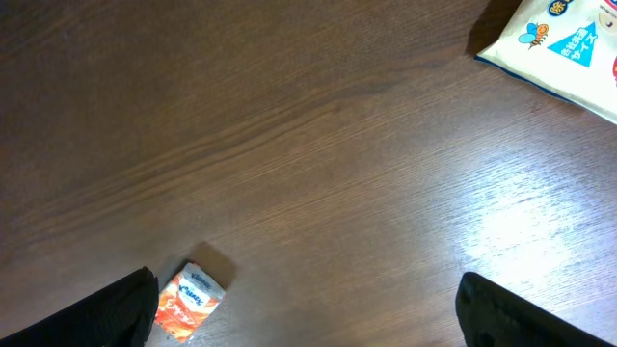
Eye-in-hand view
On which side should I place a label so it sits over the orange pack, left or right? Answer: left
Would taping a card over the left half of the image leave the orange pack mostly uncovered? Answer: no
